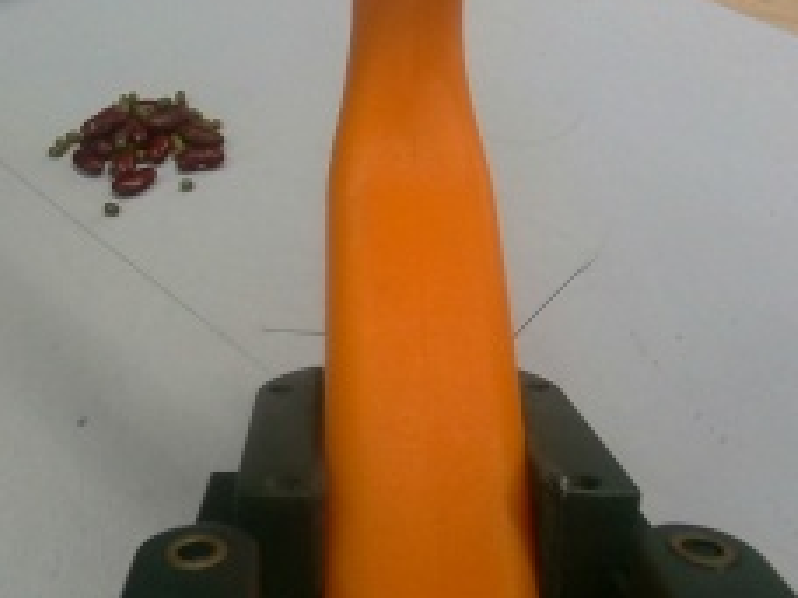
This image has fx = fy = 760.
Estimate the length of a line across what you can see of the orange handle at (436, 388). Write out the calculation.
Physical size ≈ 2.2 cm
Edge pixels: (330, 391), (515, 386)
Size in pixels = √((515 − 330)² + (391 − 386)²) = 185 px
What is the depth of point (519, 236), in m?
0.258
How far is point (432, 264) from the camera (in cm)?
10.0
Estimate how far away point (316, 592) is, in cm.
7.9
